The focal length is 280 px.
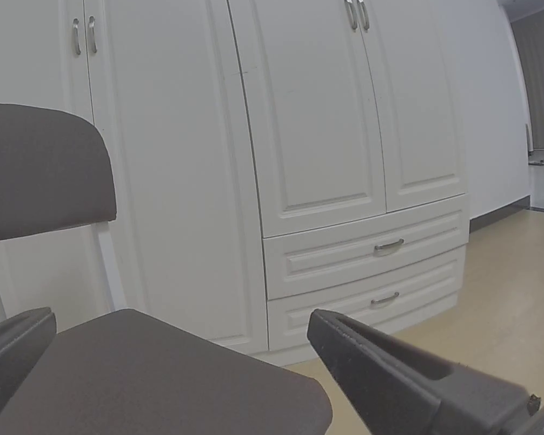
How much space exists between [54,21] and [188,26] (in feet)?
1.251

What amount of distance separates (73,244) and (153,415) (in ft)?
1.896

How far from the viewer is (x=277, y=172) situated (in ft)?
2.460

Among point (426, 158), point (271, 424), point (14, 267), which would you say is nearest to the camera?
point (271, 424)

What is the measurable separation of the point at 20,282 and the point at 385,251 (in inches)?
43.14

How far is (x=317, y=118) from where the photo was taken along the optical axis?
2.489 feet

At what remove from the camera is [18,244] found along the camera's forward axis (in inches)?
22.13

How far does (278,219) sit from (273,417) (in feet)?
1.843

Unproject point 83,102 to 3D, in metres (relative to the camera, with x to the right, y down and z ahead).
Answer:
(-0.463, -0.289, 0.554)

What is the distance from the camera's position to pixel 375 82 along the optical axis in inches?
31.44

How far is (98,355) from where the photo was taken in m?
0.300

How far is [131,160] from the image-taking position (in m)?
0.626

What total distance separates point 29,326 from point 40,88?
77.0cm

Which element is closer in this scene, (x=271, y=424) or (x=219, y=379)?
(x=271, y=424)

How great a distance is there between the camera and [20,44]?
17.88 inches

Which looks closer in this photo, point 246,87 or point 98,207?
point 98,207

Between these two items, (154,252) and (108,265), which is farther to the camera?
(154,252)

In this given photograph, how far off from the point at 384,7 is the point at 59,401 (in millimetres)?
1190

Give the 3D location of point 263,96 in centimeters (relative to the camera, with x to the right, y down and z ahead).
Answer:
(-1.2, -31.1, 70.0)

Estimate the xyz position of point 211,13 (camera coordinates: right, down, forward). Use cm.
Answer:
(-12.8, -53.7, 61.3)

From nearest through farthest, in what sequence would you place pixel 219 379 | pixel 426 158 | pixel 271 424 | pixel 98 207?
pixel 271 424 → pixel 219 379 → pixel 98 207 → pixel 426 158

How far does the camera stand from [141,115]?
0.612m

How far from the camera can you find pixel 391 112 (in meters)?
0.832
